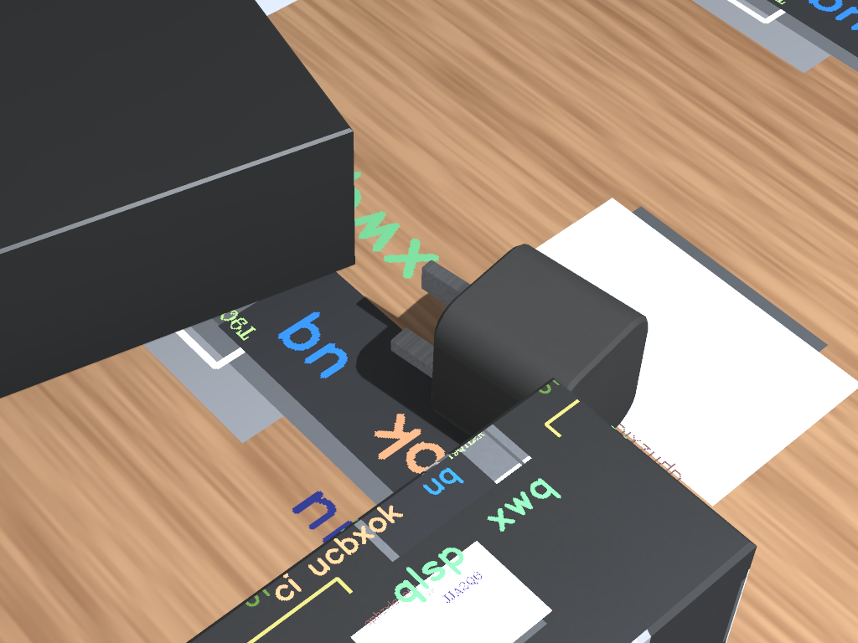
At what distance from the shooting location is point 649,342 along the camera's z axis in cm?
46.5

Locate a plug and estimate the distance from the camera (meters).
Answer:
(525, 340), 0.408 meters

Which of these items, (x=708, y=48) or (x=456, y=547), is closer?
(x=456, y=547)

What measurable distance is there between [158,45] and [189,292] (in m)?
0.070

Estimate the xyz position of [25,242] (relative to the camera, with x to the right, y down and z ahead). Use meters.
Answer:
(-0.100, -0.020, 0.411)

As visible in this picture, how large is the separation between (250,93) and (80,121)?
0.150 ft

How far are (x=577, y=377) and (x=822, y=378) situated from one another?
93 mm

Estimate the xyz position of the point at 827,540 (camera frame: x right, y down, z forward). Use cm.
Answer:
(10.2, 5.6, 42.3)

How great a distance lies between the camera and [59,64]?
0.455 meters

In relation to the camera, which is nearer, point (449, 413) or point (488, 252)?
point (449, 413)

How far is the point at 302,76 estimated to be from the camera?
45.4cm

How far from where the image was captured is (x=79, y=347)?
44.7 cm

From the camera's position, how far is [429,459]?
43.7 cm

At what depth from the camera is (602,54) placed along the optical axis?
1.794 feet

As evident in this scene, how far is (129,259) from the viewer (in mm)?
433

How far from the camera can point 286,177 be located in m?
0.441

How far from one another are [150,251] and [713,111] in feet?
0.643

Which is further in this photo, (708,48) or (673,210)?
(708,48)
